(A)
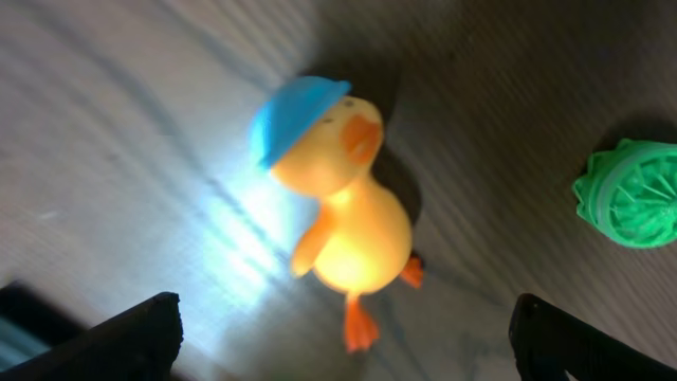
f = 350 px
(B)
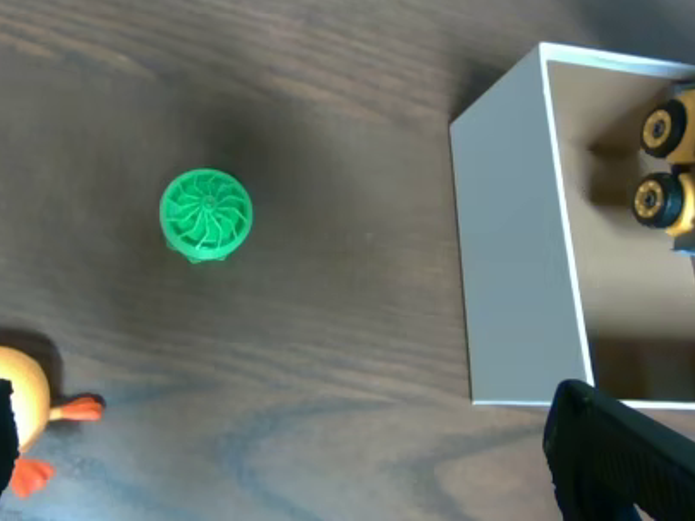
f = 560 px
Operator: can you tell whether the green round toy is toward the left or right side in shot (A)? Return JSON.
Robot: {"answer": "right"}
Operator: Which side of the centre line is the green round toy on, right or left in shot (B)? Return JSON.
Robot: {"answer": "left"}
